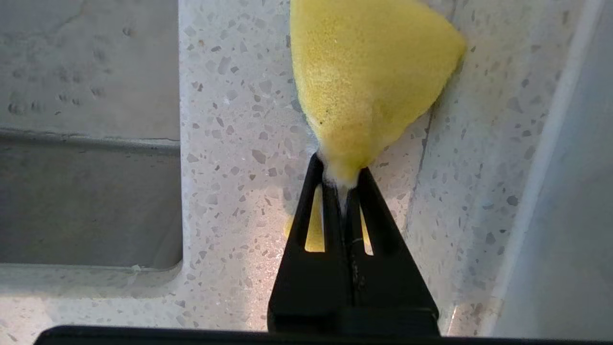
Q: How far from the camera would you say pixel (284, 128) is? Roughly is fine. Tell me briefly.
A: Maybe 148 mm.
Q: Please tell me the depth of pixel (224, 205) as seen from the camera. Roughly is fine. Tell me briefly.
A: It's roughly 156 mm from the lens.
Q: Pixel (213, 286) — depth? Roughly is fine. Tell me briefly.
A: 167 mm.
Q: What depth would a depth sensor at the camera report for pixel (260, 223)? Roughly is fine. Tell me briefly.
A: It's roughly 160 mm from the lens.
Q: Checking: how far is pixel (305, 131) from my camera right now? Roughly is fine. Tell me briefly.
A: Close to 145 mm.
Q: What's the distance to pixel (203, 252) from the camera position? Roughly is fine. Tell me briefly.
A: The camera is 162 mm from pixel (203, 252).
